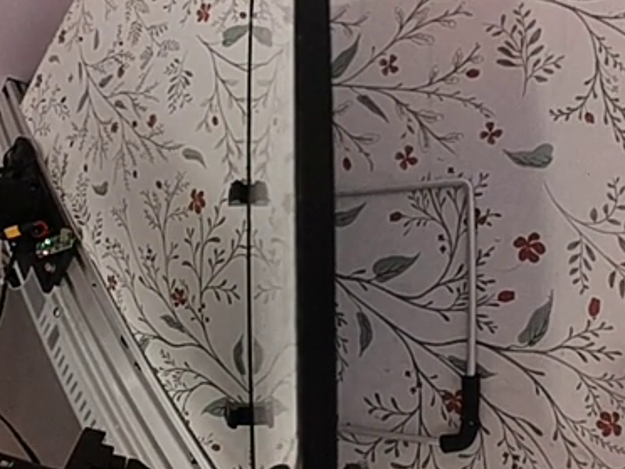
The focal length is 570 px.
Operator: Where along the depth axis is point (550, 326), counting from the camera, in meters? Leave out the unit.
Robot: 0.284
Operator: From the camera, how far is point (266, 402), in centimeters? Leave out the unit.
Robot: 37.5
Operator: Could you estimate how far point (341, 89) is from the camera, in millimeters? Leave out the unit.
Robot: 370
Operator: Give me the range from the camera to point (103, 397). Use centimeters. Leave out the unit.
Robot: 49.5
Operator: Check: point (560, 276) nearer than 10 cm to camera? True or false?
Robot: False.
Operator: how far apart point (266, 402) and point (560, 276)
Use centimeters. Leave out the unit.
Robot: 20.6
